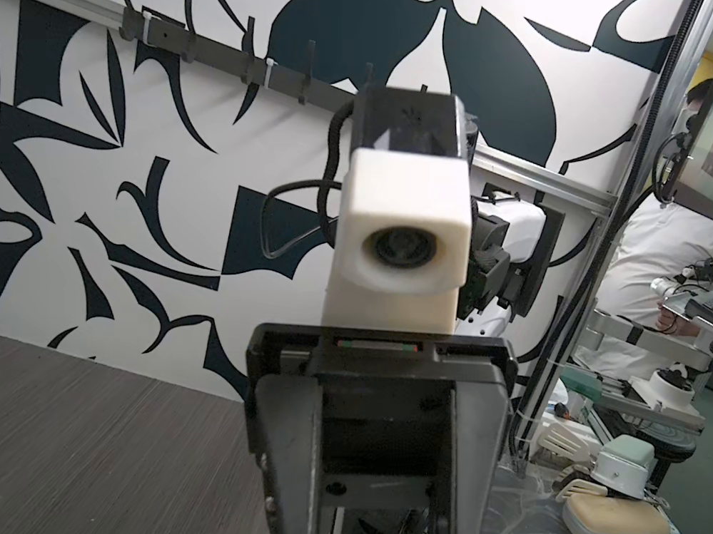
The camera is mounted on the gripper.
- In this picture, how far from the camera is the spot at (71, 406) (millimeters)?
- 666 millimeters
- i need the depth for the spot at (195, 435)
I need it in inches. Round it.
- 26 inches
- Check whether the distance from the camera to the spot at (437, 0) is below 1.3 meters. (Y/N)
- Y
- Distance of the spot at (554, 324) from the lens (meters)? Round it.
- 0.75 meters
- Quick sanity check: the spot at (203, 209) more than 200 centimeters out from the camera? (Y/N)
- N
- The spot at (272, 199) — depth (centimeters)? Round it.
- 74 centimeters
